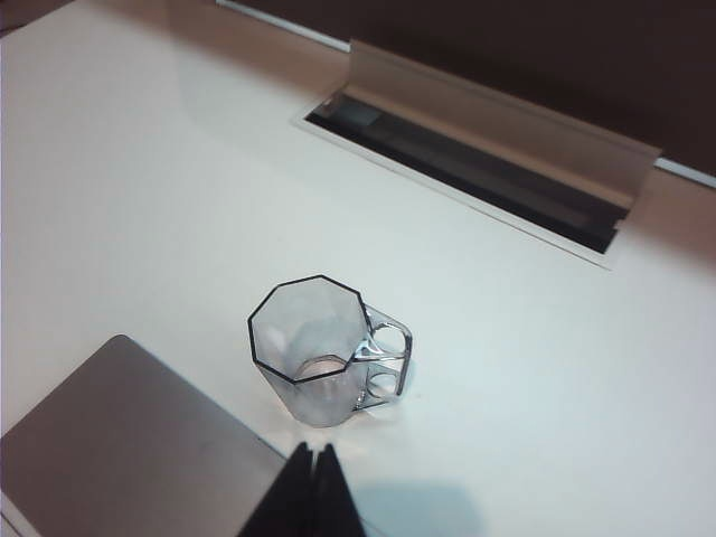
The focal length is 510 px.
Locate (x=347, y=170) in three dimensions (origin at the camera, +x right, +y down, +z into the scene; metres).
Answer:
(-0.019, -0.107, 0.563)

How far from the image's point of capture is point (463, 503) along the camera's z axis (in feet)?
1.18

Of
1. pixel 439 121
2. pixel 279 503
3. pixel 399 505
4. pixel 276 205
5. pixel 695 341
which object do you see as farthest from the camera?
pixel 439 121

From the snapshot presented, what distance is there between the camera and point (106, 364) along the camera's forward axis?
1.359 ft

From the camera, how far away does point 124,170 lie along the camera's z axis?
58.1 cm

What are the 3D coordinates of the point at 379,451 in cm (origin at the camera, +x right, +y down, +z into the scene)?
(1.2, 13.8, 38.2)

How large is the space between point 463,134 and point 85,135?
45.5 centimetres

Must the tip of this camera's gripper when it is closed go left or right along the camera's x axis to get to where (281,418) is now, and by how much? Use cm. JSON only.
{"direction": "left", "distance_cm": 5.6}

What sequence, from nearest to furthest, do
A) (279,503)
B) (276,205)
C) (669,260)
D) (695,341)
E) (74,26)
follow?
(279,503) < (695,341) < (669,260) < (276,205) < (74,26)

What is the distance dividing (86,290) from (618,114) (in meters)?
0.54

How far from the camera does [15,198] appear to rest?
56.4cm

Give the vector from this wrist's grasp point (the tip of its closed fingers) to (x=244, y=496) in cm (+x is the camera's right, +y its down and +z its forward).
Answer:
(-7.3, 12.0, 25.4)

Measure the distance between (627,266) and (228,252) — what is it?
1.235 ft

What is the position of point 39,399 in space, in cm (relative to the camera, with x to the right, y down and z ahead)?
(-26.8, 11.0, 42.1)

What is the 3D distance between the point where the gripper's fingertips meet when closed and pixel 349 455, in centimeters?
30.4

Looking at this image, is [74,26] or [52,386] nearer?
[52,386]

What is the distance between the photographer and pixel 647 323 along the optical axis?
0.43 m

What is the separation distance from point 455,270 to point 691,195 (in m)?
0.26

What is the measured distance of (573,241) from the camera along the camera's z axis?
0.49 m

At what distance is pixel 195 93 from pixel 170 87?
0.04m

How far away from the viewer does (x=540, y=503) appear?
14.01 inches

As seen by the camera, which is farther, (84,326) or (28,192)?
(28,192)

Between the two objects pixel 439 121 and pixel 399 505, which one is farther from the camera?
pixel 439 121

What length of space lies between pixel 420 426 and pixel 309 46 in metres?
0.55

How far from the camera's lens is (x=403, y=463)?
14.82 inches

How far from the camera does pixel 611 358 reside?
0.42 metres

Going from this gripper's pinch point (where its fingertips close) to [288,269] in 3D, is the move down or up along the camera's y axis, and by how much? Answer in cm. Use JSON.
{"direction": "up", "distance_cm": 3.5}
